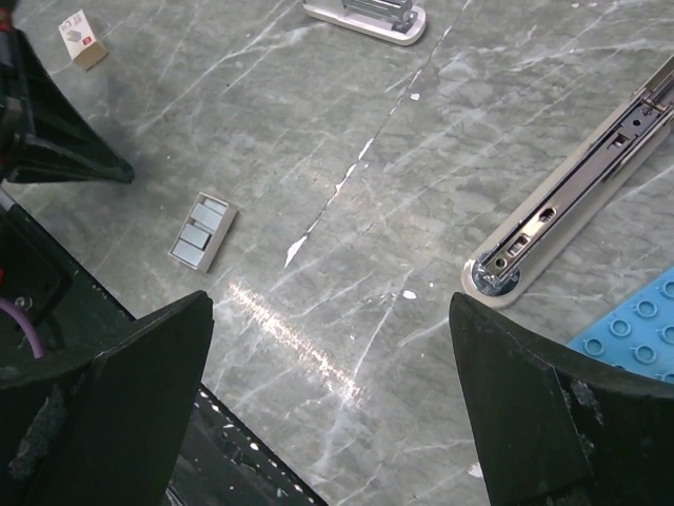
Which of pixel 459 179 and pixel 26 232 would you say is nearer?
pixel 459 179

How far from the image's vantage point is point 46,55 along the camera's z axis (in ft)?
1.412

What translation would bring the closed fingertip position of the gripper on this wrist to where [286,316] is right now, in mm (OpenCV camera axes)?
(-34, 27, 136)

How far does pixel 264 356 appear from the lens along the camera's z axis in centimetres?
28.3

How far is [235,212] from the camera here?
1.030 ft

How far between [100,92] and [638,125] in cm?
43.8

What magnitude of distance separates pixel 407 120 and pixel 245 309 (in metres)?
0.177

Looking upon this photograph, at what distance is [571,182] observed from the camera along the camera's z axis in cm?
22.8

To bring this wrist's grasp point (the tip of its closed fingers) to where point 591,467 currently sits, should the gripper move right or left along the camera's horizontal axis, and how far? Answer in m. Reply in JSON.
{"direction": "right", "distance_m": 0.044}

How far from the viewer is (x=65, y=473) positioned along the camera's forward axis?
7.4 cm

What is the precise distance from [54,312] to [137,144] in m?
0.159

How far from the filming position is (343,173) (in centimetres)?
29.9

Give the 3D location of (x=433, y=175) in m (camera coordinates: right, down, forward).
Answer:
(0.060, -0.050, 0.279)

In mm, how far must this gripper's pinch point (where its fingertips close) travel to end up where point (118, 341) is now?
71

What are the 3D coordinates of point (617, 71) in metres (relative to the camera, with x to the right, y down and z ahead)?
(0.174, -0.114, 0.261)

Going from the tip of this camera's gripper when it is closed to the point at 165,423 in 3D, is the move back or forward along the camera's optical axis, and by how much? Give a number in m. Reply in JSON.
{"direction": "back", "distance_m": 0.038}

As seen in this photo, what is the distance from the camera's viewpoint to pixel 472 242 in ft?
0.859

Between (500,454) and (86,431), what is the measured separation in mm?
91

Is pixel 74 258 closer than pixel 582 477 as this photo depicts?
No

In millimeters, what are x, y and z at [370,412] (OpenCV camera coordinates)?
(16, 100, 255)

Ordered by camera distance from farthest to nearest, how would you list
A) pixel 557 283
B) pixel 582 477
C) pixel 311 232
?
pixel 311 232, pixel 557 283, pixel 582 477

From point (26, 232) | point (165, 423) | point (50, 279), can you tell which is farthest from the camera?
point (26, 232)

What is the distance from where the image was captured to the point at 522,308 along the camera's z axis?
0.802 ft

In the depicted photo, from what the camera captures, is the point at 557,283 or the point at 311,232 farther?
the point at 311,232

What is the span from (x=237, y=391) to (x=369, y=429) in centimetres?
9.4

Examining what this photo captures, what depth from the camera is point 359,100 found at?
0.310 metres

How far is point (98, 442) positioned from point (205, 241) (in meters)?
0.234
